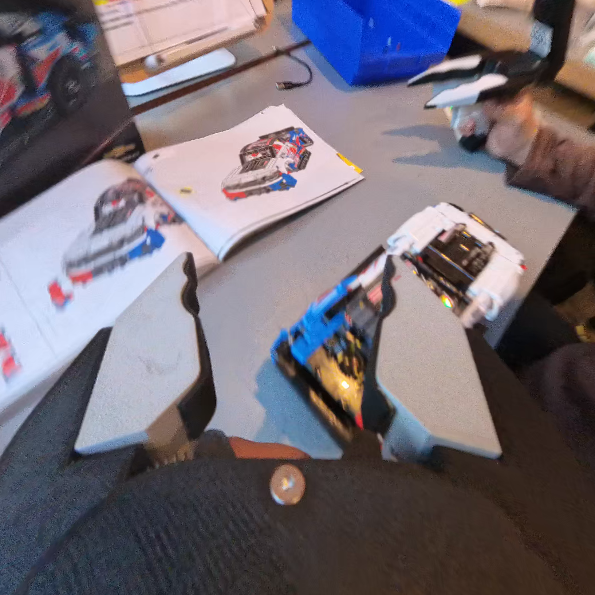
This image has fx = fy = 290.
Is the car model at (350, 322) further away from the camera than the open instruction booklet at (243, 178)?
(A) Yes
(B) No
(B) No
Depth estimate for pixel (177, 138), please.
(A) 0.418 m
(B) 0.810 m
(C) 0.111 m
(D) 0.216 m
(A) 0.418 m
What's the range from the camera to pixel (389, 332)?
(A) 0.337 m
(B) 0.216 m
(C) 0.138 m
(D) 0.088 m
(D) 0.088 m
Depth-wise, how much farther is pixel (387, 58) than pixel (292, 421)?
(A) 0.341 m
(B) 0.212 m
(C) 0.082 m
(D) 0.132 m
(B) 0.212 m
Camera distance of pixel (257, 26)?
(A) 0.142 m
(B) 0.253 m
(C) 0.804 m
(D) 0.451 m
(D) 0.451 m
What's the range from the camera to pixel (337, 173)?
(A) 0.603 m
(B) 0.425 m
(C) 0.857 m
(B) 0.425 m
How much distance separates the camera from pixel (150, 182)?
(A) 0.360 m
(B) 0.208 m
(A) 0.360 m
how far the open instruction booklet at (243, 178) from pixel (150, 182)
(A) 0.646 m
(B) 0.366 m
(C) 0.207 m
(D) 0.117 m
(D) 0.117 m
